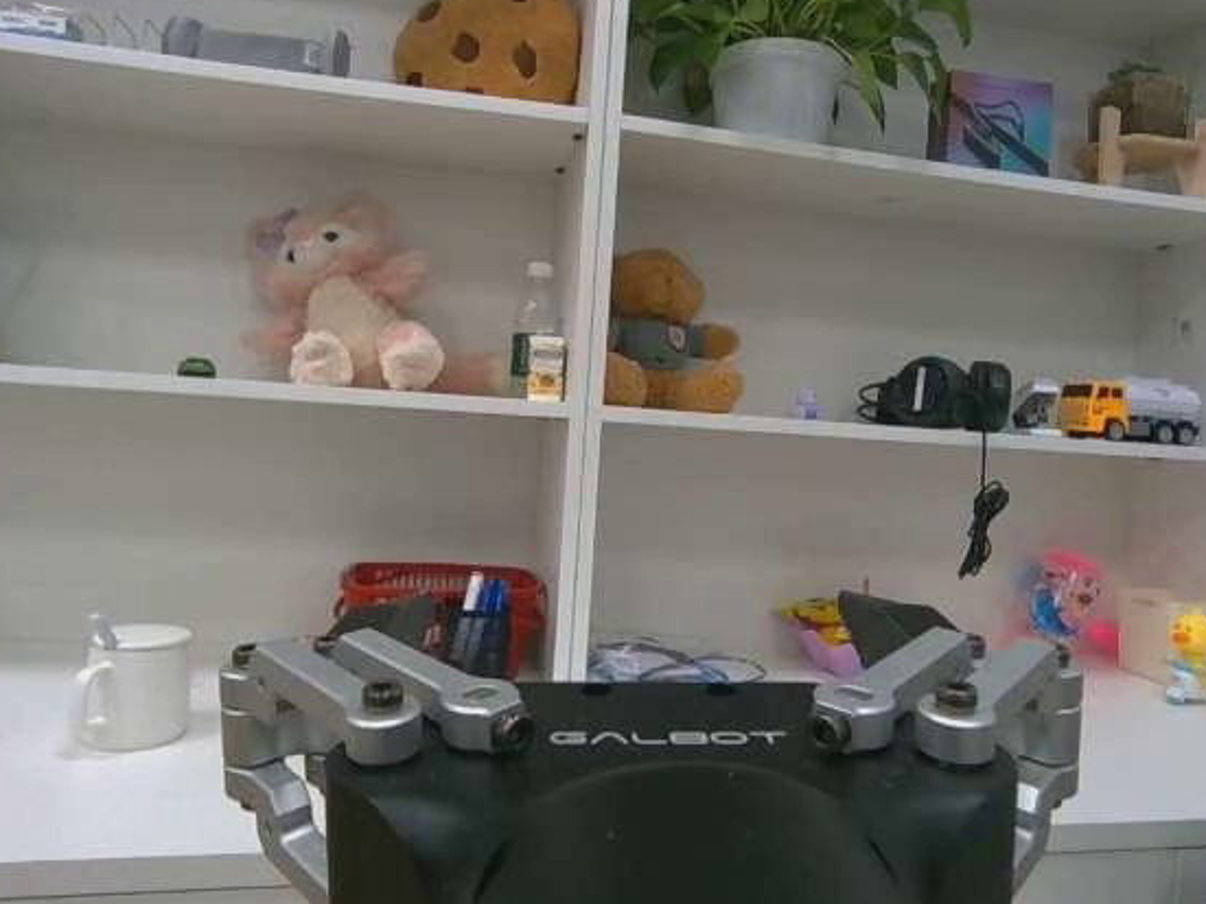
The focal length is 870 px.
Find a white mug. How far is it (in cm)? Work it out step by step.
Position in the image: (132, 688)
Edge pixels: (130, 750), (133, 623)
Apparent size = sqrt((133 - 130)**2 + (750 - 623)**2) = 127 px
True size ~ 11.2 cm
Depth = focal length * true size / apparent size = 870 * 11.2 / 127 = 76.7 cm
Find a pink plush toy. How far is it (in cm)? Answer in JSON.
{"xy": [346, 303], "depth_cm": 106.5}
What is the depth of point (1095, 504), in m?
1.434
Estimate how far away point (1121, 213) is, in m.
1.226
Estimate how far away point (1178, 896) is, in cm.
79.3
